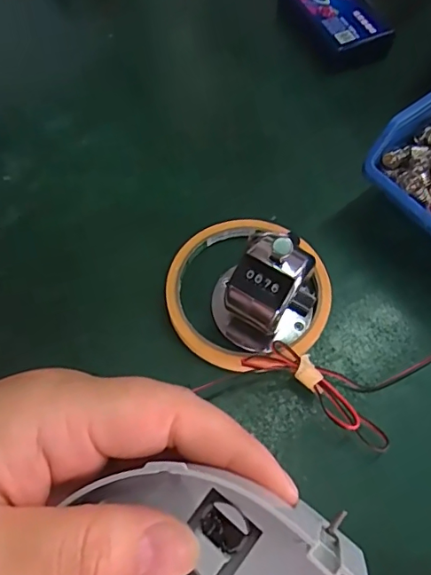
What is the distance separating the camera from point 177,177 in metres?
0.322

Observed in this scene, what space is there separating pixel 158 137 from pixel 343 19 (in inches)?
6.59

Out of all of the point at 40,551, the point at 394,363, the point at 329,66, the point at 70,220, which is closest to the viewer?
the point at 40,551

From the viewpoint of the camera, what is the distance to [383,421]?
0.254 metres

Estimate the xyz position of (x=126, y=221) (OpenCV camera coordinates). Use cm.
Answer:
(-5.5, -4.1, 30.7)

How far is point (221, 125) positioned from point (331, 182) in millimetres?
84

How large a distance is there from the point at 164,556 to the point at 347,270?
198 millimetres

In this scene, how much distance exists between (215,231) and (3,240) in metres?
0.126

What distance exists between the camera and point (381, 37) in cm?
35.4

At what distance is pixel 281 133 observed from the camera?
1.073 ft

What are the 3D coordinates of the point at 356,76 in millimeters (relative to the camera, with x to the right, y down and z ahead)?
(102, -154, 355)

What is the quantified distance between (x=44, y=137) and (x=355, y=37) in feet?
0.768

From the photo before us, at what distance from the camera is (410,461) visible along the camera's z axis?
24.6 centimetres

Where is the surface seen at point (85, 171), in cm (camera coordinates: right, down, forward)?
(-8.4, -7.5, 32.0)

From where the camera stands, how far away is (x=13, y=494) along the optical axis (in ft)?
0.452

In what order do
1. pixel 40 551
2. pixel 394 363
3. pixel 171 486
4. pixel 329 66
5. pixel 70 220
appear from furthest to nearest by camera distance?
pixel 329 66
pixel 70 220
pixel 394 363
pixel 171 486
pixel 40 551

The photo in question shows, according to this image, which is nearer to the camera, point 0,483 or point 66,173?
point 0,483

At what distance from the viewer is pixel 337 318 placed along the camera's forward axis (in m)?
0.275

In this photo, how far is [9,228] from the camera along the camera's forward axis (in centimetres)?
30.0

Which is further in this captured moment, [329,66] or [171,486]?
[329,66]

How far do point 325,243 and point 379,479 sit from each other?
0.427 feet

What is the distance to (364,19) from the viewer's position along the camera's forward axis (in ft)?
1.193

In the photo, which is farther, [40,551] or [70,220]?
[70,220]
